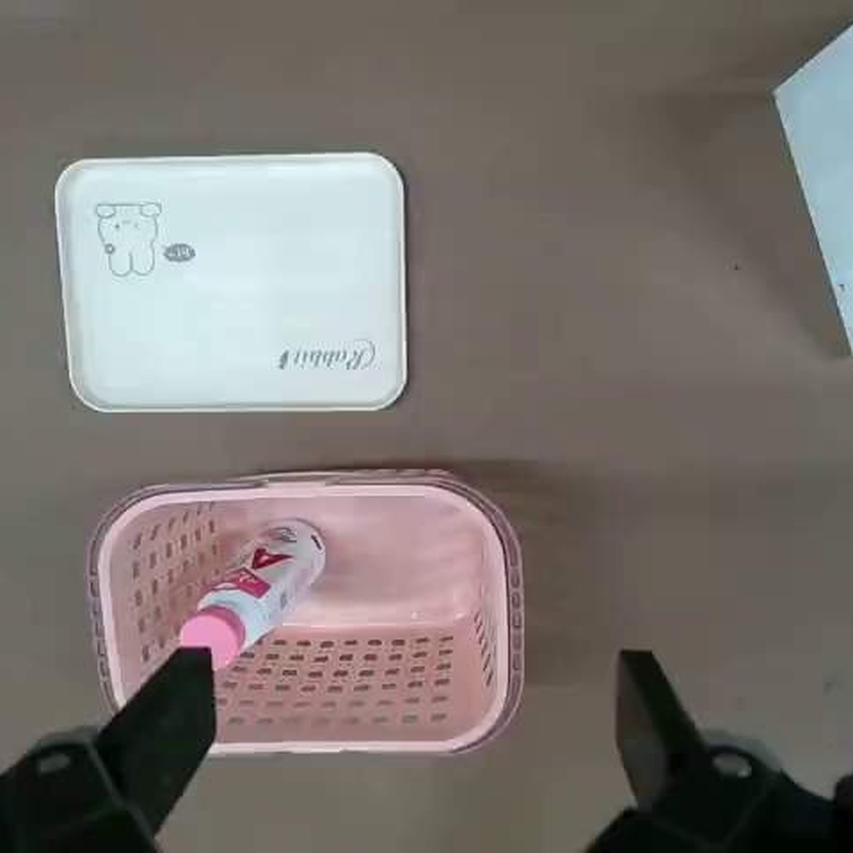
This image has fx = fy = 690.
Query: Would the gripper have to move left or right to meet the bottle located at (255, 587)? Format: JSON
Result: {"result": "left"}
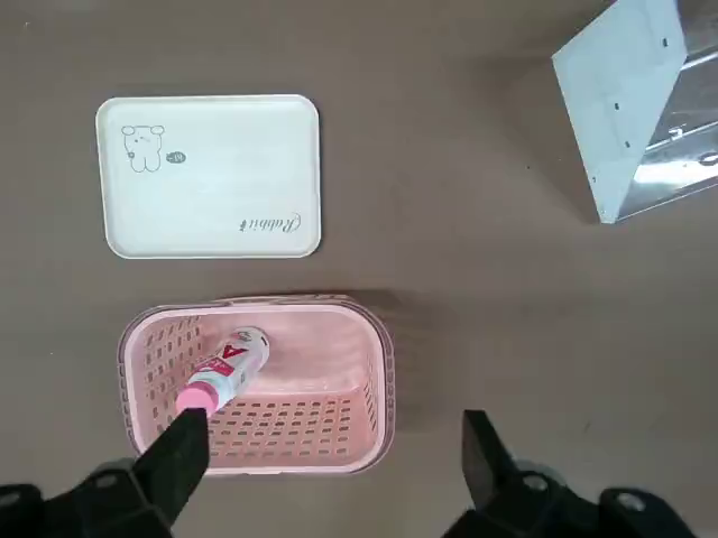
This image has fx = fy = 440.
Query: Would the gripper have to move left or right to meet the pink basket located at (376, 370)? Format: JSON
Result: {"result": "right"}
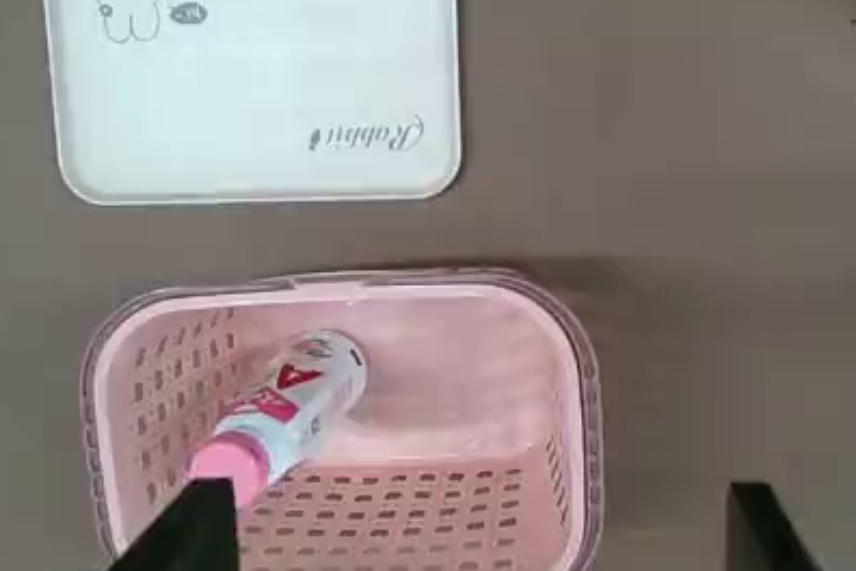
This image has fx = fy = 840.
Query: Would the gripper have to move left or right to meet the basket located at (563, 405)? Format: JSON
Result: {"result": "right"}
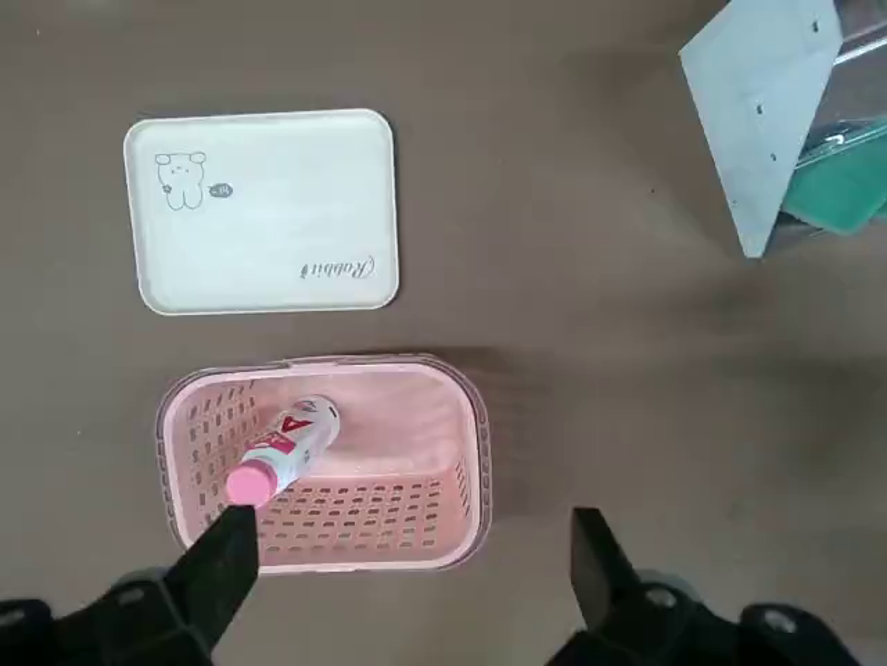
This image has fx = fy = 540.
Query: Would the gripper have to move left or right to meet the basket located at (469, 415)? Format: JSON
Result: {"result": "right"}
